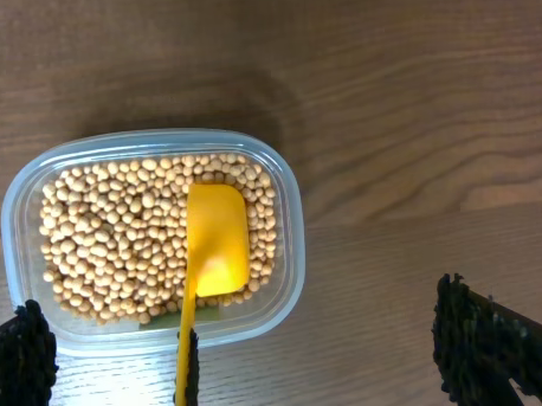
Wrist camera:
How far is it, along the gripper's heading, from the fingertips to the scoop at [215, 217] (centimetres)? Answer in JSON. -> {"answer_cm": 11.5}
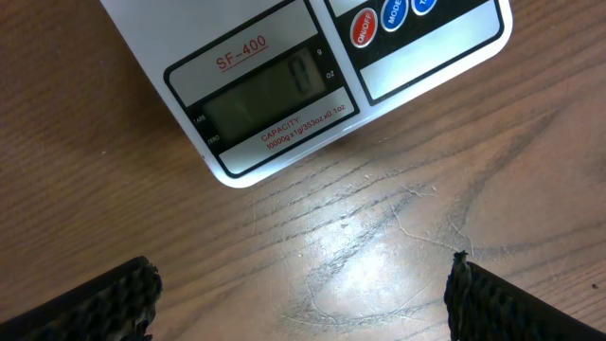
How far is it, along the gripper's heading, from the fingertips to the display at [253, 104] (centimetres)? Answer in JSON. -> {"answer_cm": 6.4}
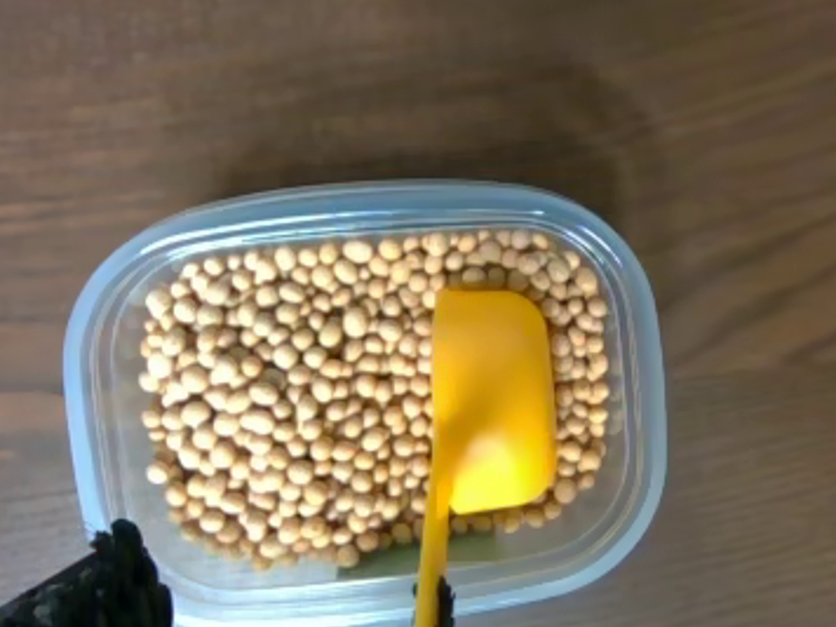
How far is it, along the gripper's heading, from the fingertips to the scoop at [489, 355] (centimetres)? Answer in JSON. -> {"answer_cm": 11.5}
